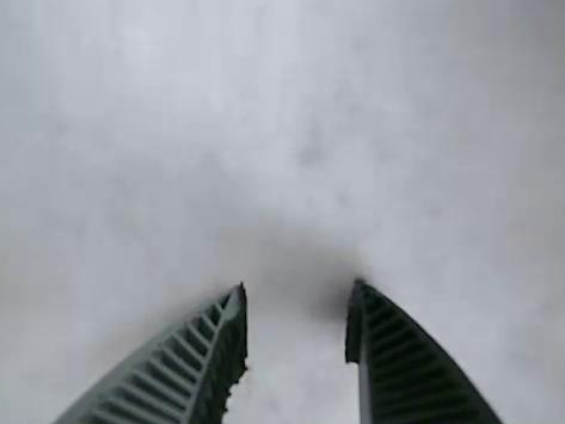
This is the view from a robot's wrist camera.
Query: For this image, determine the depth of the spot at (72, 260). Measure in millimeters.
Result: 147 mm.
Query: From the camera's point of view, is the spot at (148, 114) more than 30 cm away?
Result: No.
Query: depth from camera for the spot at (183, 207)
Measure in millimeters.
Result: 140 mm.
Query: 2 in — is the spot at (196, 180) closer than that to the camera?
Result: No.
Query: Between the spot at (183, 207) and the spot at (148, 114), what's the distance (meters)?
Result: 0.025 m.
